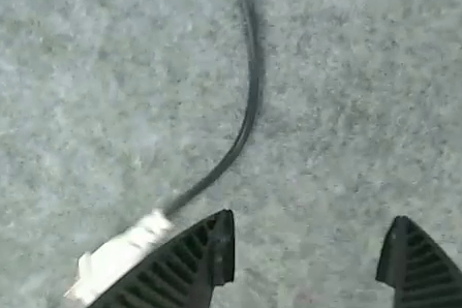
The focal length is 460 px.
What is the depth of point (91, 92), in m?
0.171
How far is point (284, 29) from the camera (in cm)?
17.5
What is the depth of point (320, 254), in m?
0.198
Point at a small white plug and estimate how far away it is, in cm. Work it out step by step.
Position in the image: (101, 268)
Edges: (67, 296), (162, 214)
Span in the image = sqrt((162 - 67)^2 + (296 - 214)^2) = 125 px
Actual span: about 5.1 cm
Distance = focal length * actual span / span in the image = 460 * 5.1 / 125 = 18.8 cm
